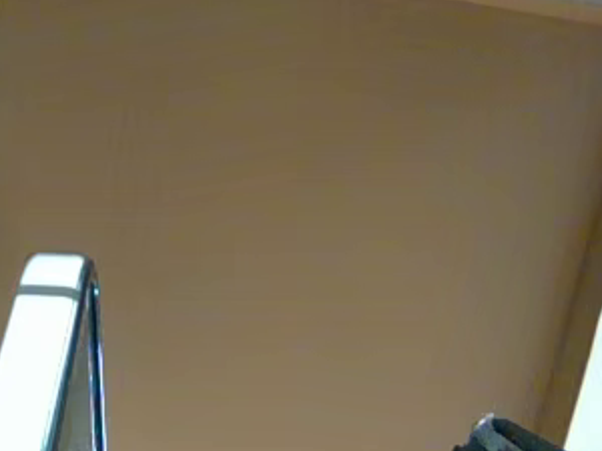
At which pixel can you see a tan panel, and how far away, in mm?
(332, 217), 805 mm

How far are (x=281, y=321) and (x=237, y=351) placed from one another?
0.222ft

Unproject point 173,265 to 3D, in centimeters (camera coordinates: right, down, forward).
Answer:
(-15.9, 5.0, 79.8)

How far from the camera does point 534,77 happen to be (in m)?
0.805

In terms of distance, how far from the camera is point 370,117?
791 millimetres

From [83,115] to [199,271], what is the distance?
0.787ft

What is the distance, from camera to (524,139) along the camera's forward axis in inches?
32.08

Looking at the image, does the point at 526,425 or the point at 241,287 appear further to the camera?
the point at 526,425

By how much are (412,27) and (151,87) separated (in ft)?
1.013

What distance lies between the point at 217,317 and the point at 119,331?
5.02 inches

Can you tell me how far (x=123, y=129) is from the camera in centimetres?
76.7

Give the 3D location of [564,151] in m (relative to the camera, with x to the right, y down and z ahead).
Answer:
(0.297, -0.086, 0.823)

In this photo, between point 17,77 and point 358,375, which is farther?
point 358,375

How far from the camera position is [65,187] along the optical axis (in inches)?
30.41

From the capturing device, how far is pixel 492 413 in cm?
86.4

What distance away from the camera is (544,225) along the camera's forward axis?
83.4cm

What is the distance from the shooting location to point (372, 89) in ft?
2.581

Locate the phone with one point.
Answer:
(37,437)

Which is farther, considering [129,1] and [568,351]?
[568,351]
